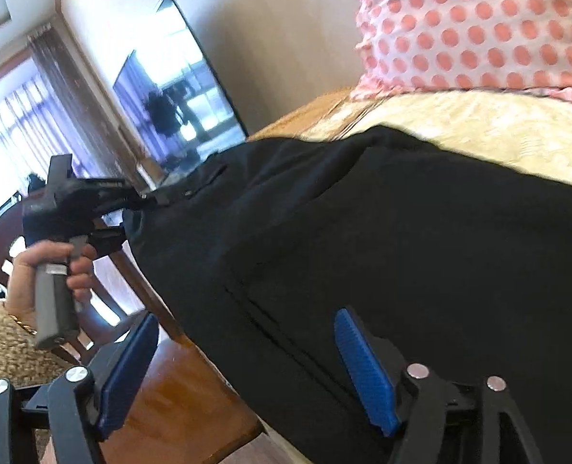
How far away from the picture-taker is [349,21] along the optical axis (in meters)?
0.545

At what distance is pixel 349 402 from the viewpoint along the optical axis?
112mm

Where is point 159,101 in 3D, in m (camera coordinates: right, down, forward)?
(-0.570, -0.615, 1.190)

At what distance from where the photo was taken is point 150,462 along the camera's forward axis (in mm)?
392

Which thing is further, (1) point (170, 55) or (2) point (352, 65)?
(1) point (170, 55)

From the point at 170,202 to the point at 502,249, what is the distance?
1.154 feet

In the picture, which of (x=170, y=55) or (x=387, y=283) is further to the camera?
(x=170, y=55)

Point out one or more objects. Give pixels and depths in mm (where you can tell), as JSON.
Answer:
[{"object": "pants", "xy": [416, 260], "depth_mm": 161}, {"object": "cream bed cover", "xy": [512, 135]}, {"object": "TV", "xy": [176, 83], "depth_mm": 975}, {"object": "wooden chair", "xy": [162, 399]}]

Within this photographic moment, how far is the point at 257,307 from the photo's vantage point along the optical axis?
18.0 centimetres

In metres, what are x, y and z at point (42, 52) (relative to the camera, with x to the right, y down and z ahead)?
(-2.584, -2.045, 1.963)

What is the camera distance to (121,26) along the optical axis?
1300mm

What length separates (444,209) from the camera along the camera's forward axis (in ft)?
0.591

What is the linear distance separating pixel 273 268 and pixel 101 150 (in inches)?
132.81

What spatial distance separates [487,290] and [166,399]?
2.088 ft

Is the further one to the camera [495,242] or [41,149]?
[41,149]

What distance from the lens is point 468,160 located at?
0.632 feet

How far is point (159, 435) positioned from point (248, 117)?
1080mm

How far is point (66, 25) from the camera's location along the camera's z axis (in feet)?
6.525
